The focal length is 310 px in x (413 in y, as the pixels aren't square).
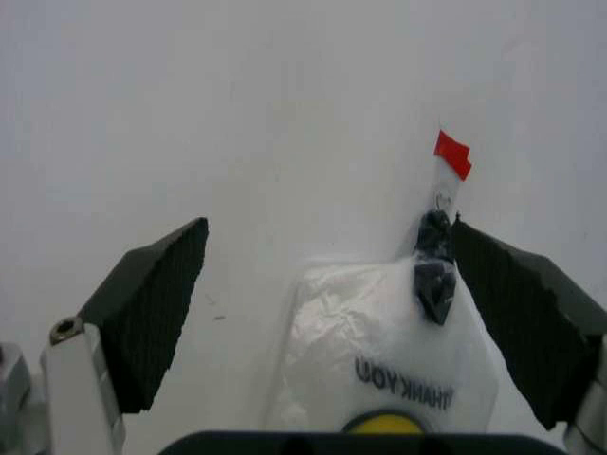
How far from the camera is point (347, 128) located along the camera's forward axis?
0.366 metres

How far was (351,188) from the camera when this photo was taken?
0.376 meters

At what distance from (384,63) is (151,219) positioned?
29.8cm

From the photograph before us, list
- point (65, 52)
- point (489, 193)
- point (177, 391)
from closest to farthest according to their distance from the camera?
point (65, 52) → point (177, 391) → point (489, 193)

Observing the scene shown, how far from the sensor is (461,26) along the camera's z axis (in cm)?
38.7

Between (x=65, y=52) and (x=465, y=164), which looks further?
(x=465, y=164)

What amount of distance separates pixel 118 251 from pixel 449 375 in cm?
42.1

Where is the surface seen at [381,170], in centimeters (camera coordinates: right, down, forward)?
(10.1, -5.4, 38.3)

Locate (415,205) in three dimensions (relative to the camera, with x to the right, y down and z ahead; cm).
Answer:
(15.0, -2.3, 40.1)

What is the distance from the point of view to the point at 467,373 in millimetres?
420

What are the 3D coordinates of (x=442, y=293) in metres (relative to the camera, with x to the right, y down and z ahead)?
(0.175, 0.060, 0.379)

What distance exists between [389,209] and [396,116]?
0.087 metres

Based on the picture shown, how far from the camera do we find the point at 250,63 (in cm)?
33.0

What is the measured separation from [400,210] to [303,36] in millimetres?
198

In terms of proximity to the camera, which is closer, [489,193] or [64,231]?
[64,231]

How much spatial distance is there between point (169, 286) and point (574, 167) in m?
0.584

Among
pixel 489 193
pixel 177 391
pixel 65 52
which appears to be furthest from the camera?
pixel 489 193

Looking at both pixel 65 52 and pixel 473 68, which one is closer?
pixel 65 52

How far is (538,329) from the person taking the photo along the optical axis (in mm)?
81

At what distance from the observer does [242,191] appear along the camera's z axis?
34.5cm

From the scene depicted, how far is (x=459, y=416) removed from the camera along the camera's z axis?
16.61 inches

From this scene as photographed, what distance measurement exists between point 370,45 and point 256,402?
349 mm

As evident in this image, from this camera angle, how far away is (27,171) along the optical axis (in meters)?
0.292
